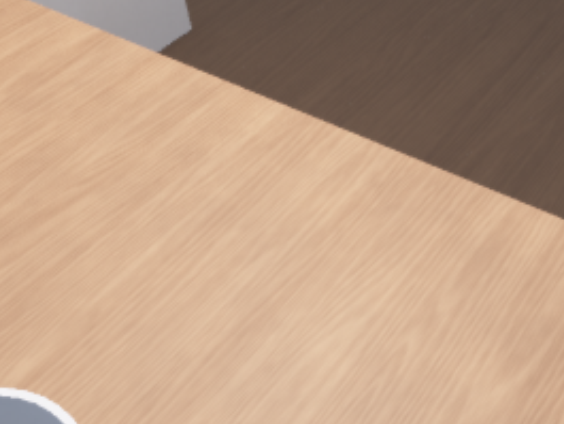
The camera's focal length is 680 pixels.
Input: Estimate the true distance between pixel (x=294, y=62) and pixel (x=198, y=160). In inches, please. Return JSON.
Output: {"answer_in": 49.5}
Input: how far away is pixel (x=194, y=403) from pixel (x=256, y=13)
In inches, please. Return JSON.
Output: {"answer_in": 64.8}
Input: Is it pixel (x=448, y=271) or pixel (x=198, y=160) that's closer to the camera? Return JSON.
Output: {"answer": "pixel (x=448, y=271)"}
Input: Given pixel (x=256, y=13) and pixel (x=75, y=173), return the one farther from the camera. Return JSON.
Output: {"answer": "pixel (x=256, y=13)"}
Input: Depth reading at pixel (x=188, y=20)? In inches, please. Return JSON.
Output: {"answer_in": 70.9}
